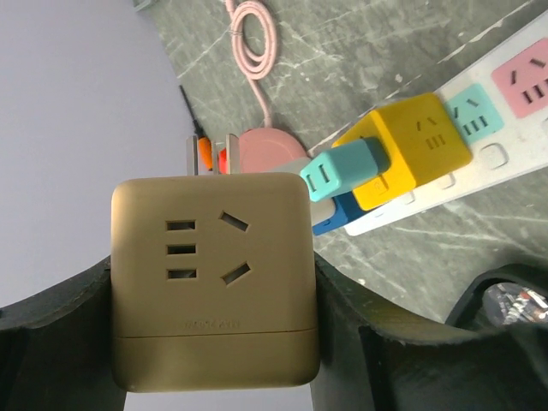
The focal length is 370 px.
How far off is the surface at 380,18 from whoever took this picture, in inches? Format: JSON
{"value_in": 12.8}
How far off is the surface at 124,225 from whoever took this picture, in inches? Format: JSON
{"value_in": 3.9}
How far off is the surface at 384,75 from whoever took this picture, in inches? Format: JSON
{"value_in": 13.5}
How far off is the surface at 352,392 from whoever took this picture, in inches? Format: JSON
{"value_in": 3.1}
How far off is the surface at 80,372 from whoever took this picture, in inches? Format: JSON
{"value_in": 3.1}
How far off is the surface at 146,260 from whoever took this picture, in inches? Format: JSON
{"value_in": 3.8}
